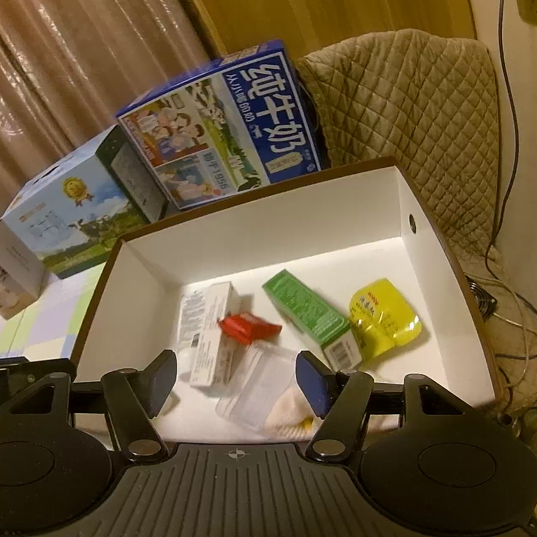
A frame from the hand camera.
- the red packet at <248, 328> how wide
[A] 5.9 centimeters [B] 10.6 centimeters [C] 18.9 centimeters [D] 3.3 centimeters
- D
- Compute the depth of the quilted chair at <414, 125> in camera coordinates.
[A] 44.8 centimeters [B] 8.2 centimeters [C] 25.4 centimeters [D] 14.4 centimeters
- A
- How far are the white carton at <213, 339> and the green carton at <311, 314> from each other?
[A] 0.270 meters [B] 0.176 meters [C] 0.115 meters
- C
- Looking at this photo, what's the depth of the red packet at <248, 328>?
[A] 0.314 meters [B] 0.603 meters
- A
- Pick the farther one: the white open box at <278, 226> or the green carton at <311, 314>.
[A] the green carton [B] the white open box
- B
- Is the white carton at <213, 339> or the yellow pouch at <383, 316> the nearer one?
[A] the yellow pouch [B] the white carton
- A
